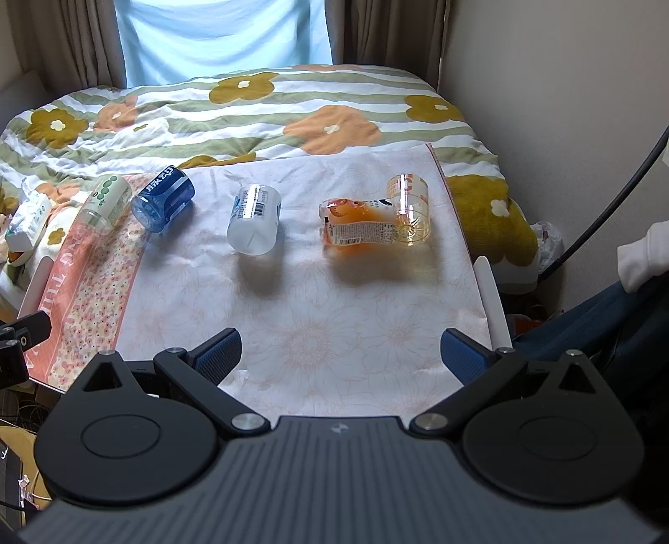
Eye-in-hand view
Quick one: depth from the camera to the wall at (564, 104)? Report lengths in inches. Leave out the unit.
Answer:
23.9
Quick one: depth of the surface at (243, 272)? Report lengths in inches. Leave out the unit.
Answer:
14.5
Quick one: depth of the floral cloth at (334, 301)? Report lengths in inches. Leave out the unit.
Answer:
13.8
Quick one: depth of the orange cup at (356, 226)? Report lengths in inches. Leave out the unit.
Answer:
14.0
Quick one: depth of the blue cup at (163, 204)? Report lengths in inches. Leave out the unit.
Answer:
14.8
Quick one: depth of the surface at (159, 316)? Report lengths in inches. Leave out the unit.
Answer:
12.9
